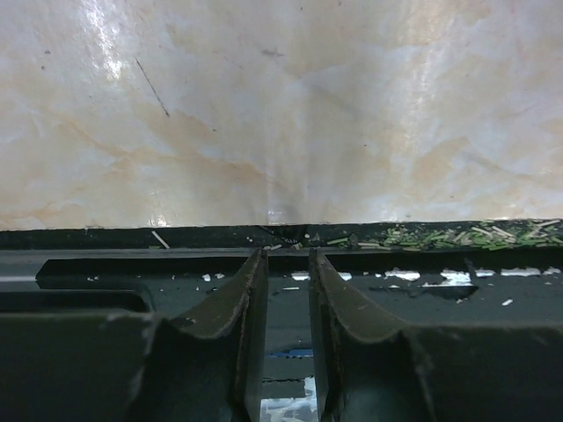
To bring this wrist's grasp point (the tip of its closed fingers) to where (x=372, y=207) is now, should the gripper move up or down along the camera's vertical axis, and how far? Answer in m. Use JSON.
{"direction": "up", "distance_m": 0.021}

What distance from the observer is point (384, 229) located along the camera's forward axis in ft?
0.571

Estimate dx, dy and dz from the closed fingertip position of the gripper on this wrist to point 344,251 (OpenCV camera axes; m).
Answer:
(0.030, 0.001, 0.030)

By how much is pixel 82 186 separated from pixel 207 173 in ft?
0.167

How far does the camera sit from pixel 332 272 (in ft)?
0.362

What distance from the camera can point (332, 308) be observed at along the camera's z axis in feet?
0.274

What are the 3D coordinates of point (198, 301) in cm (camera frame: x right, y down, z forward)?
(-4.5, 4.6, 17.5)

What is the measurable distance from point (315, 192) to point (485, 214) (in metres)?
0.076

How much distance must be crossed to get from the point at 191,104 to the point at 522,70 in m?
0.112

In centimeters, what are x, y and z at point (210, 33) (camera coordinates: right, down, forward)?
(-2.3, -5.5, 10.5)

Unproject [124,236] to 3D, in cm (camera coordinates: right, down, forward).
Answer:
(-8.2, 1.3, 17.3)

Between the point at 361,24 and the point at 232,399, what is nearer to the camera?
the point at 232,399

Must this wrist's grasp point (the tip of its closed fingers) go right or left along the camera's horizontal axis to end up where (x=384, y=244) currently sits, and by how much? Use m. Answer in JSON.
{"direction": "right", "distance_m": 0.051}

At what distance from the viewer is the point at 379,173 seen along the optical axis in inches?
5.36

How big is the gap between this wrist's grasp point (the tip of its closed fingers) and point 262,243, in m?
0.028

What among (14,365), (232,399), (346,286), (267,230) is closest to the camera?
(14,365)

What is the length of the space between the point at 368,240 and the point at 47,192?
147 mm

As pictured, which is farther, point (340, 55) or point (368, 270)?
point (368, 270)

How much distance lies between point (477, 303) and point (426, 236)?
48 mm

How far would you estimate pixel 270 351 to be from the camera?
0.199 meters

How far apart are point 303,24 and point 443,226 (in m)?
0.121

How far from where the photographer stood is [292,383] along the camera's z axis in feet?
0.707

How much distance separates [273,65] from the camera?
0.111 meters

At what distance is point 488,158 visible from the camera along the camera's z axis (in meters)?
0.133

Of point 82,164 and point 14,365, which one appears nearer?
point 14,365

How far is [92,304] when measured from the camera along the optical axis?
17.3 centimetres

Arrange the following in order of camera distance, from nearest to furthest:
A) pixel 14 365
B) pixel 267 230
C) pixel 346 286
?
pixel 14 365, pixel 346 286, pixel 267 230
